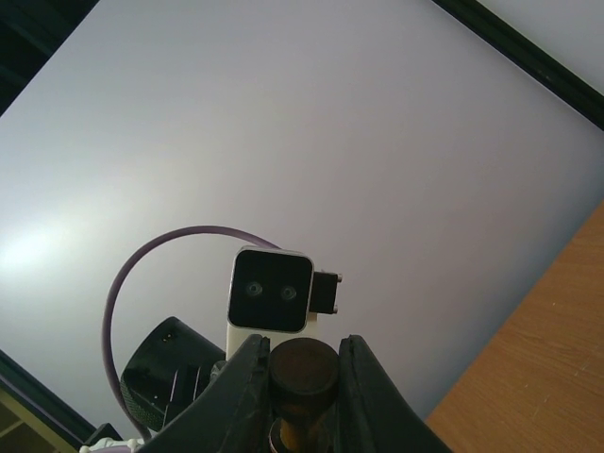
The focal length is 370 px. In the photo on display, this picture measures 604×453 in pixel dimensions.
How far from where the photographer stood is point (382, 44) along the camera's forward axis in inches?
26.42

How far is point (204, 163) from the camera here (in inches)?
26.20

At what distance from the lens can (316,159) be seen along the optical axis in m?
0.666

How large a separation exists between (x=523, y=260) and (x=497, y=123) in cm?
25.2

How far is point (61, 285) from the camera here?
659 millimetres

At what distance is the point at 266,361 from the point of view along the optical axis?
0.084 m

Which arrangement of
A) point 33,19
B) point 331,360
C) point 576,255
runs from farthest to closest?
point 33,19, point 576,255, point 331,360

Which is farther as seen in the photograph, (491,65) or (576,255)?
(491,65)

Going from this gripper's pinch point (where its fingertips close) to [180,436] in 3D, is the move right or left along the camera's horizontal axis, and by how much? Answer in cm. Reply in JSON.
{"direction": "left", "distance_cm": 1.8}

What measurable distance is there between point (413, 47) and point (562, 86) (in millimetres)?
268

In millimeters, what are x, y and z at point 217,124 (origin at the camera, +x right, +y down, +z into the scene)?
(-152, -182, 668)

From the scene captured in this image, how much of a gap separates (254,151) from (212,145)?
0.249 feet

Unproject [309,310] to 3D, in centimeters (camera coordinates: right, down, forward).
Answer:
(0.4, 4.6, 19.8)

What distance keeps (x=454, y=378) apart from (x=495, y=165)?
1.270 feet

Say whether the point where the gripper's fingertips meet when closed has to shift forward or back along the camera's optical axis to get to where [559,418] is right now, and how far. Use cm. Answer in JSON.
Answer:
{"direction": "forward", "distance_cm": 30.1}

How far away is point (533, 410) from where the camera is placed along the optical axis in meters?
0.429

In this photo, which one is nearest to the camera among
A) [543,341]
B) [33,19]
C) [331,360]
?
[331,360]

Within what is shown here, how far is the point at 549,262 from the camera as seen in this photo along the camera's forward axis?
65.0cm

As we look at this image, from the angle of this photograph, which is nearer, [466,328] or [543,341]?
[543,341]

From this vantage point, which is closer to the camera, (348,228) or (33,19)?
(348,228)

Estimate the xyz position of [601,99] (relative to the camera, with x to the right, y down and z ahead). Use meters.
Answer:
(0.522, -0.217, 0.635)

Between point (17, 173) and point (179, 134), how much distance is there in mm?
305

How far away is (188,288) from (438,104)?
0.555m

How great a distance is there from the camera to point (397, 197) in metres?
0.663

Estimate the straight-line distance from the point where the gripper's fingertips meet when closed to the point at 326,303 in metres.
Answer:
0.105

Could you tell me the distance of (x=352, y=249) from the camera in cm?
66.1

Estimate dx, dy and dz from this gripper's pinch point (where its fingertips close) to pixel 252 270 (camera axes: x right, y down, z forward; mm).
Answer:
(-27, -9, 96)
